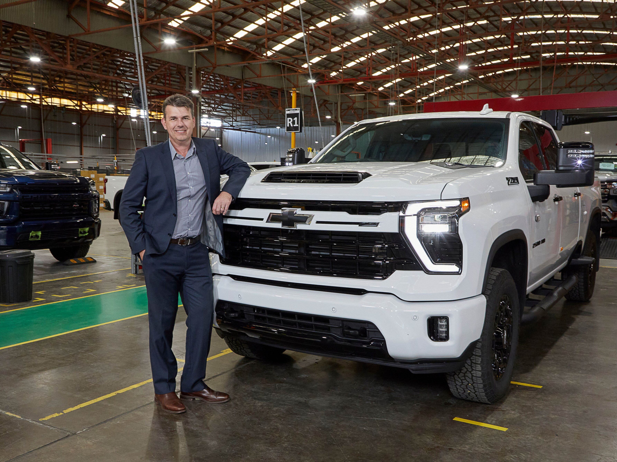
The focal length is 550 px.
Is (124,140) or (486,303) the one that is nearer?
(486,303)

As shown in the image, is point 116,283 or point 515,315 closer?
point 515,315

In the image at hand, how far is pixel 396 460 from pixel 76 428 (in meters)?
1.77

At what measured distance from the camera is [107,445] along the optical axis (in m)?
2.90

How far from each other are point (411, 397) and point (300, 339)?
0.95 metres

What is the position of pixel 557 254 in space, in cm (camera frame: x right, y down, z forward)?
(216, 20, 479)

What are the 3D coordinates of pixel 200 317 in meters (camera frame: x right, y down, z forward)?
(-0.66, 0.53, 3.38)

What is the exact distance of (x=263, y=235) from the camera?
3335 millimetres

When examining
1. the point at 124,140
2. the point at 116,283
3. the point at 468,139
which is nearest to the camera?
the point at 468,139

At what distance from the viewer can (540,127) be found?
4.92 meters

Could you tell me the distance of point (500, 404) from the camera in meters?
3.43

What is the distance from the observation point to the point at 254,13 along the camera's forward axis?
74.8 ft

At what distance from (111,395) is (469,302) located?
2.34 m

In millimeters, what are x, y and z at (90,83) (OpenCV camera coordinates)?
(-13153, -8863, 33248)

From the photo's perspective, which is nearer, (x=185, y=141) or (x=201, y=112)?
(x=185, y=141)

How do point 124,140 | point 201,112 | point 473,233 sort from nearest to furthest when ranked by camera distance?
point 473,233 < point 201,112 < point 124,140

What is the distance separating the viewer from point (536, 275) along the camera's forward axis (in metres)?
4.23

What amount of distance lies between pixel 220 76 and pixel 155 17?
898 centimetres

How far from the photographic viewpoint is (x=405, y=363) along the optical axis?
2.94 metres

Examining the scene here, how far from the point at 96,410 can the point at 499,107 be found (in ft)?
41.5

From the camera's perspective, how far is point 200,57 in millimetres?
26643

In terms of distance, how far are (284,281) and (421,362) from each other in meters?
0.88

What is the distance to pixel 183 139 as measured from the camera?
3305 mm
